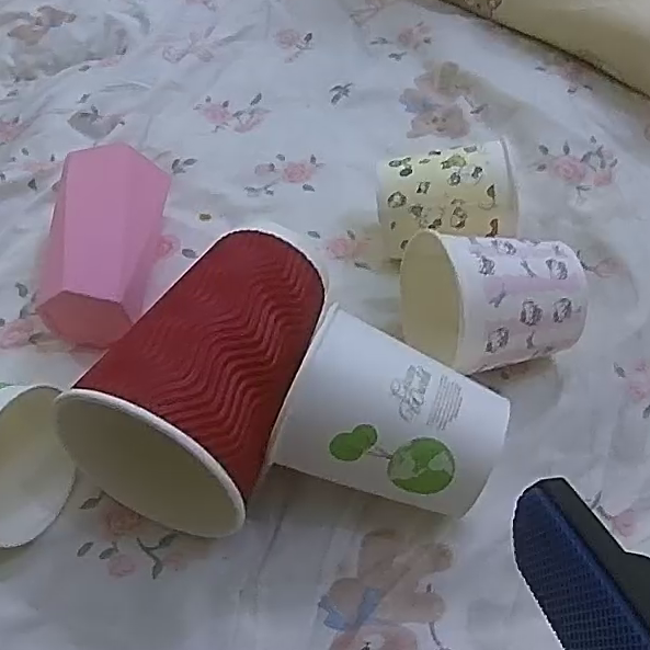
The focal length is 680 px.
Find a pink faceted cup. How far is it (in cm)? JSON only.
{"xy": [101, 246], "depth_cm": 33.3}
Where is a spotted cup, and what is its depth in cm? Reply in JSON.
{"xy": [446, 198], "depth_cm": 31.8}
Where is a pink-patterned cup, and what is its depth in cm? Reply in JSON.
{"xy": [493, 303], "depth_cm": 26.2}
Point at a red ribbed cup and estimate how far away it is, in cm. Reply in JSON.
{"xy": [191, 377], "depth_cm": 24.5}
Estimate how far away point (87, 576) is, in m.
0.269
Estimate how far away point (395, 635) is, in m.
0.232
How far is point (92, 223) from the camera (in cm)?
34.0
